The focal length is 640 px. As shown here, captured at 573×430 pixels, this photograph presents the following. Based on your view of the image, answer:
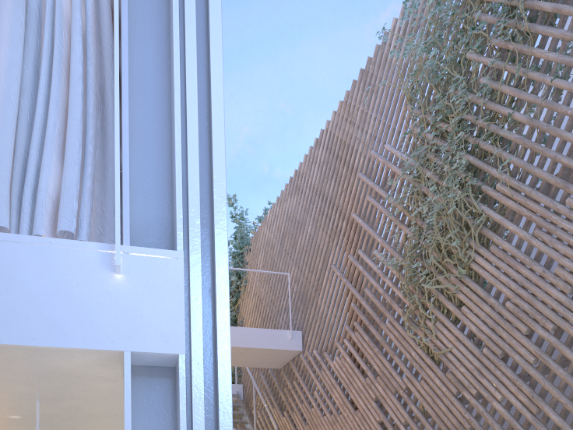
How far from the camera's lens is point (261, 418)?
229 inches

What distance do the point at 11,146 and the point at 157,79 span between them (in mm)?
270

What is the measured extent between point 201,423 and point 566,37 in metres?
2.58

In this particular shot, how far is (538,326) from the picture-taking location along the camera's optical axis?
267 cm

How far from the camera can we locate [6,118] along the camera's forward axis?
120 centimetres

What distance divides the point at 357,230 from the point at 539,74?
1803 mm

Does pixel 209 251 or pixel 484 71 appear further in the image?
pixel 484 71

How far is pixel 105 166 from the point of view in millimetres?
1266

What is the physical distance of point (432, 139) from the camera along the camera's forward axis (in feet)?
12.5

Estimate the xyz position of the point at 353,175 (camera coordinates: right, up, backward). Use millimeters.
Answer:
(468, 249, -4885)

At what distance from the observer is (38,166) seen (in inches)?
47.7

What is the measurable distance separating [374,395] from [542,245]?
1.53 m

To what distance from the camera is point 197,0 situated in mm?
1319

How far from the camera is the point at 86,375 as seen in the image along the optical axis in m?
1.07

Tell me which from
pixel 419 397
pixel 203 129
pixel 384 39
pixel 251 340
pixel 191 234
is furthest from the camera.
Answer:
pixel 251 340

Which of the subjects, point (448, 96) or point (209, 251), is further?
point (448, 96)

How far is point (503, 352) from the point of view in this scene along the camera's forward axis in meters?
2.86

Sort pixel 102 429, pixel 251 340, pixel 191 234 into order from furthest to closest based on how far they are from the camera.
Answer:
1. pixel 251 340
2. pixel 102 429
3. pixel 191 234

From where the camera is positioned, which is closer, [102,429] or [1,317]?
[1,317]

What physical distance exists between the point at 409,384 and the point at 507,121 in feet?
4.47

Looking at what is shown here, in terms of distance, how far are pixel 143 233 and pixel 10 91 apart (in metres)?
0.31

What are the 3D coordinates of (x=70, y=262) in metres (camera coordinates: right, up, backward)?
(-0.32, -0.07, -1.01)

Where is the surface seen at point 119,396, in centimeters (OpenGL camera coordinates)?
(-32, -32, -120)
